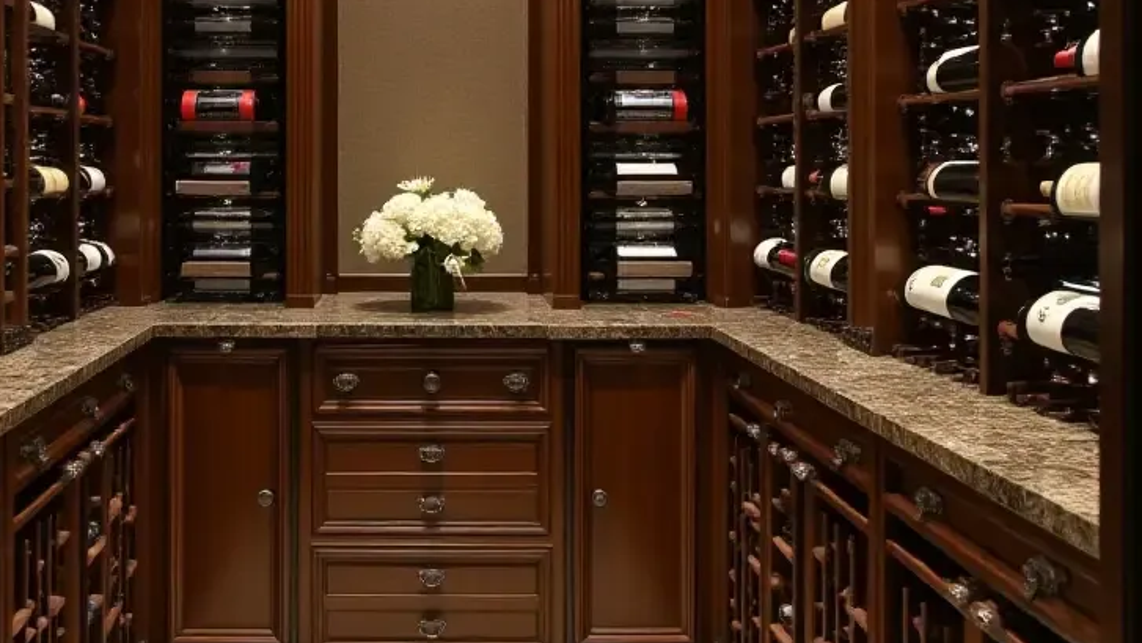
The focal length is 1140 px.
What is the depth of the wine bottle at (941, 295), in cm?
234.4
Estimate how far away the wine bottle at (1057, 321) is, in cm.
185.3
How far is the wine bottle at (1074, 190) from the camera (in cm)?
182.3
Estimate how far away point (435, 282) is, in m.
3.578
